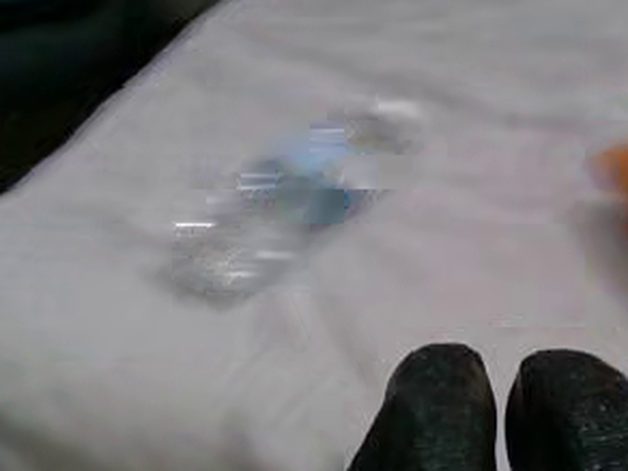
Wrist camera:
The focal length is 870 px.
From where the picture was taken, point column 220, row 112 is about 27.9 inches away.
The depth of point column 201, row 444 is 18.4 inches.
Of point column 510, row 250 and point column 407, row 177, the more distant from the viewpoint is point column 407, row 177.
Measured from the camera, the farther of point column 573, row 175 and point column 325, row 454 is point column 573, row 175.
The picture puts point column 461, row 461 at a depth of 2.7 inches.
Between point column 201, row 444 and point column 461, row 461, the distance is 16.3 inches.
